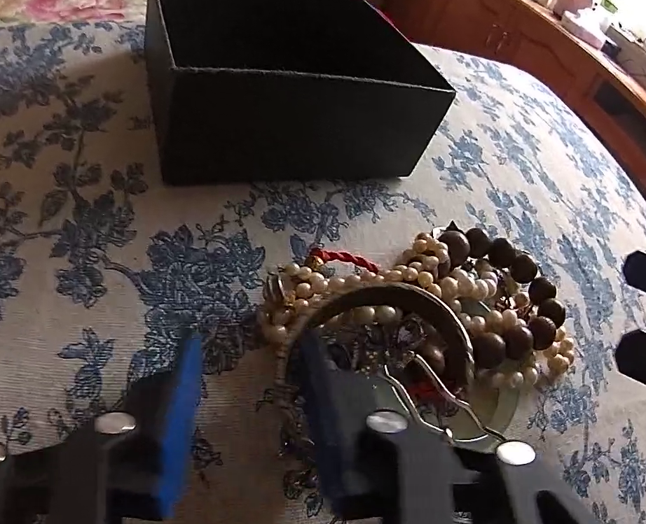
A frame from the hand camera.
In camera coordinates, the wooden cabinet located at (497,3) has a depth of 1.271 metres.
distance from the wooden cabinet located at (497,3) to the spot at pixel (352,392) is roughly 1.648 metres
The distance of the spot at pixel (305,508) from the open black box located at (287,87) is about 0.143 metres.
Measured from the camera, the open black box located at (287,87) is 0.148 metres away.
